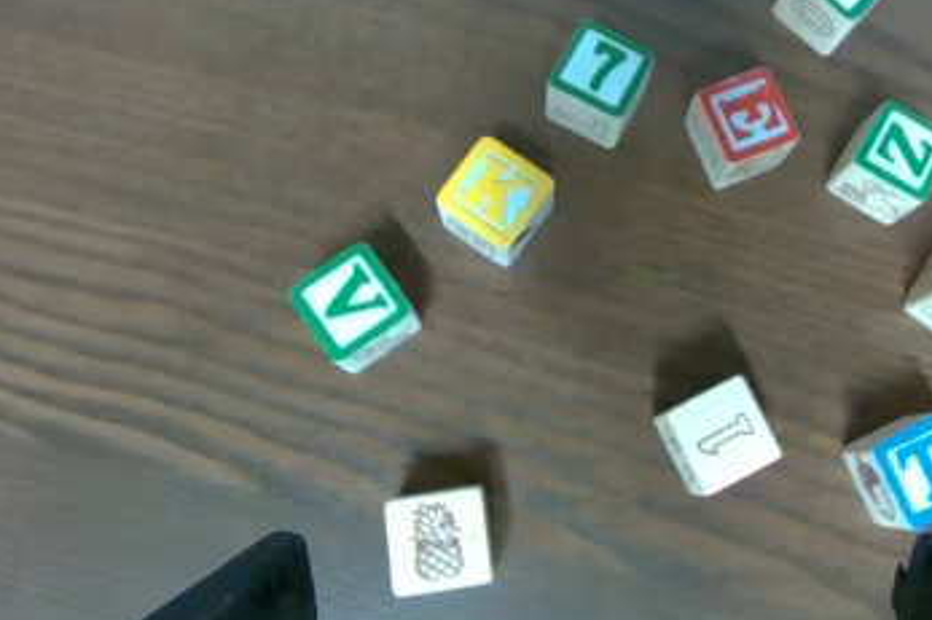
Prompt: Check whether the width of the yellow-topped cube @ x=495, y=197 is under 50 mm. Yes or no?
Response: Yes.

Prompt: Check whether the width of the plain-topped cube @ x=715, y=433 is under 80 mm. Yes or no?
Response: Yes.

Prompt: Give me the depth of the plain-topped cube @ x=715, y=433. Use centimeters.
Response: Estimated at 28.5 cm.

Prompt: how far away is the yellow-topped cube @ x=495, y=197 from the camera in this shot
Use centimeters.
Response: I'd estimate 29.6 cm.

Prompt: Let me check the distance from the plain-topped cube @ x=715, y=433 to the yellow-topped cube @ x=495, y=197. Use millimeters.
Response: About 107 mm.

